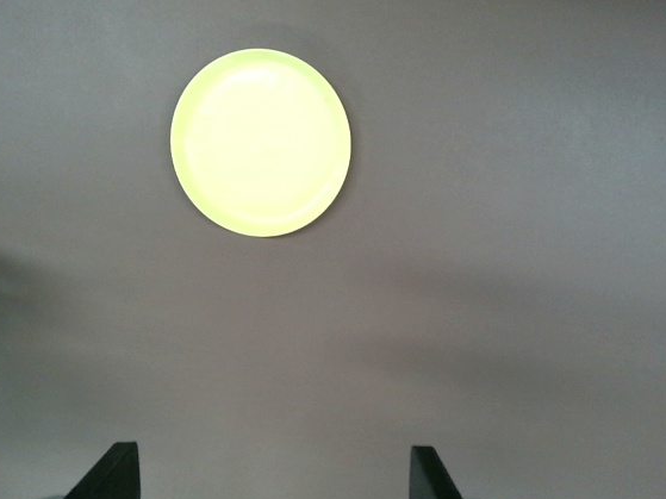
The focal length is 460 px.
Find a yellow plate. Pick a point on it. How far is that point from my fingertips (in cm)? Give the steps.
Where the fingertips would meet: pixel (280, 455), depth ≈ 16.4 cm
Yellow plate: pixel (261, 128), depth ≈ 47.9 cm
Ahead = object depth − fingertip depth = 47.9 − 16.4 = 31.5 cm
Right of the fingertips ≈ -4.0 cm
Down from the fingertips ≈ -22.6 cm
Total distance = √(ahead² + right² + down²) = √(31.5² + (-4.0)² + (-22.6)²) = 39.0 cm
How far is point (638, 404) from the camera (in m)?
0.555
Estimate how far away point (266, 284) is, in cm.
52.9
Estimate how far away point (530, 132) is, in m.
0.476
